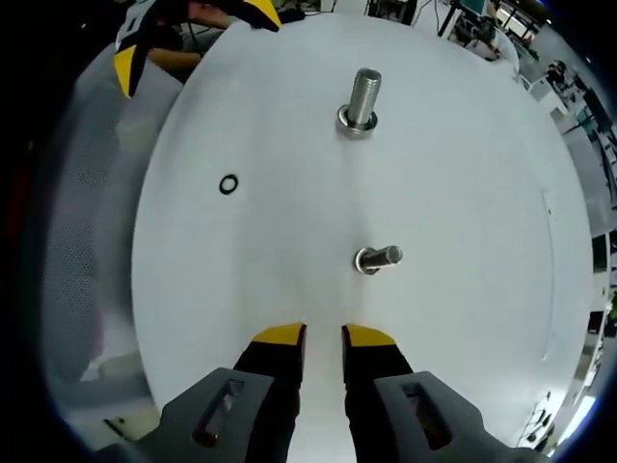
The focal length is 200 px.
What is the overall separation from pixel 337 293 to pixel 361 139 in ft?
0.438

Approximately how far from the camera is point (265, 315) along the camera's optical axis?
5.49 inches

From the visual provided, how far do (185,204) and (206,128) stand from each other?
0.085 metres

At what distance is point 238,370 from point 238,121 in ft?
0.671

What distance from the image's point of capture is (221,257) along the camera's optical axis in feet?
0.482

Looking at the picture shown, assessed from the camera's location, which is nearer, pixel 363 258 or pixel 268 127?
pixel 363 258

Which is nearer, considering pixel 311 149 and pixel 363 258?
pixel 363 258

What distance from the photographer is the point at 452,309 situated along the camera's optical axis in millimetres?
141

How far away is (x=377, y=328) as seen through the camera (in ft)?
0.455

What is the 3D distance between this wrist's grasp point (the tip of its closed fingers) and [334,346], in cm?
2.5

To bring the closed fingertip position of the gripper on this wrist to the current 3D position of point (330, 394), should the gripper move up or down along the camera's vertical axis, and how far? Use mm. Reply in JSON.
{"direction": "down", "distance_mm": 65}

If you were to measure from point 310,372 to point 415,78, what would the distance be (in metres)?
0.354

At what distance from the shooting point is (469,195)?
0.529 feet

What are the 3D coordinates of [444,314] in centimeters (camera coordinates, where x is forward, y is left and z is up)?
(14.0, -11.0, -6.8)

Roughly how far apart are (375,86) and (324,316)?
16.9 centimetres

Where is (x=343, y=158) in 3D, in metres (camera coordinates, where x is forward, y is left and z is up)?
(0.164, -0.024, 0.065)

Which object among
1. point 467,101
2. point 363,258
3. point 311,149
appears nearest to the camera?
point 363,258

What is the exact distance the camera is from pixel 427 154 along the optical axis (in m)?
0.167

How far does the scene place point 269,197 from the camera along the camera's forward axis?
15.6cm

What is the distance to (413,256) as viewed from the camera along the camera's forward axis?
0.489 feet

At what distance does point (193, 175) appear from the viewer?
0.525 feet

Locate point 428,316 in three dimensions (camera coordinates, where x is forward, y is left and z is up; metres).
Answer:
(0.140, -0.092, -0.066)

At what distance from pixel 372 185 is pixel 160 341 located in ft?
0.785

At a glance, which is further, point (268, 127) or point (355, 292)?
point (268, 127)

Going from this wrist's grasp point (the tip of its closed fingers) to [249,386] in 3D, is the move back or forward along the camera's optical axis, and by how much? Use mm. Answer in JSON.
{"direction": "back", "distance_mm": 71}

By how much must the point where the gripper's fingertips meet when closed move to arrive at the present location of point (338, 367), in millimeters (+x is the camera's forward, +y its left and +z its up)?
(7, -14, -38)

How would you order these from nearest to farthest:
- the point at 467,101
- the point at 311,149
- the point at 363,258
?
the point at 363,258
the point at 311,149
the point at 467,101
